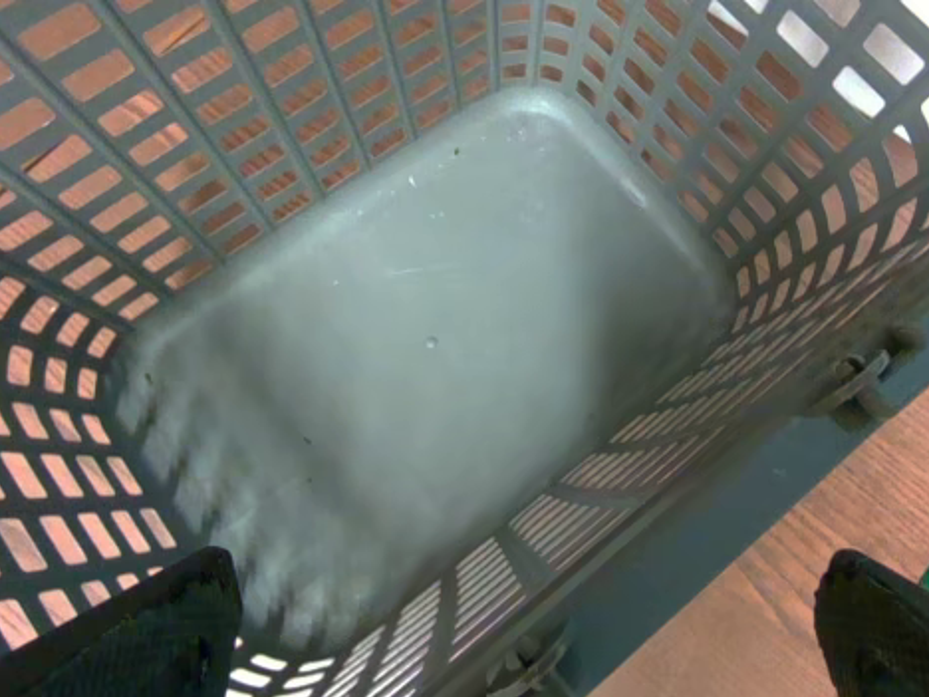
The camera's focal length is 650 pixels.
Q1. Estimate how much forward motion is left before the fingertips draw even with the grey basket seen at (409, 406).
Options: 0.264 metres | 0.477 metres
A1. 0.264 metres

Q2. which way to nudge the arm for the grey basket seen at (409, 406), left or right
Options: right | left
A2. left

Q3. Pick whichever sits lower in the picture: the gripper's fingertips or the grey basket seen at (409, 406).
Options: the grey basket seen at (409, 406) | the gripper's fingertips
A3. the gripper's fingertips

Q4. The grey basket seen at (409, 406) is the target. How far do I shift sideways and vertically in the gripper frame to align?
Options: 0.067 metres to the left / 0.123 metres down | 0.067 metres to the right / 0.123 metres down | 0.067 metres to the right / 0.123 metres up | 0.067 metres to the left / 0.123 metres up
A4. 0.067 metres to the left / 0.123 metres down

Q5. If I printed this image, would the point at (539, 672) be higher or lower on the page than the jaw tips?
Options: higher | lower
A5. lower

